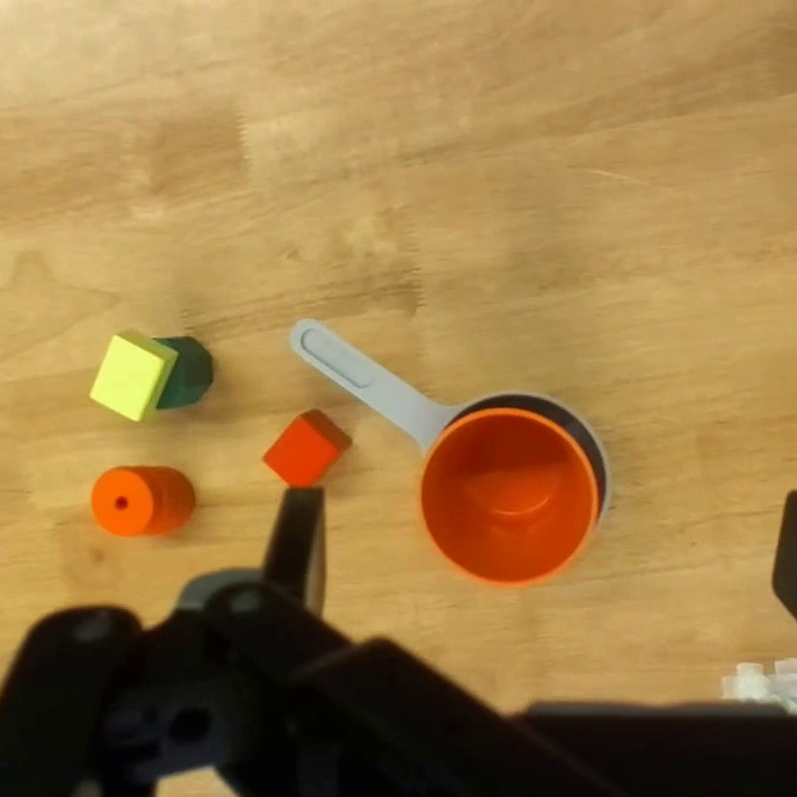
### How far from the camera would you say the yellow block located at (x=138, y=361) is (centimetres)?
~40.9 cm.

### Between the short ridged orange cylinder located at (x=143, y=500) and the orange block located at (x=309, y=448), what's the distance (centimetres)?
~9.2 cm.

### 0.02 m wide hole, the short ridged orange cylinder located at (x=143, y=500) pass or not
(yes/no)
No.

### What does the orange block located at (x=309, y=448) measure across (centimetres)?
~3.9 cm.

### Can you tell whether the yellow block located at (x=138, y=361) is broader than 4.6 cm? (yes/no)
No.

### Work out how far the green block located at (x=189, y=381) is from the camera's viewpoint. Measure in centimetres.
~44.4 cm.

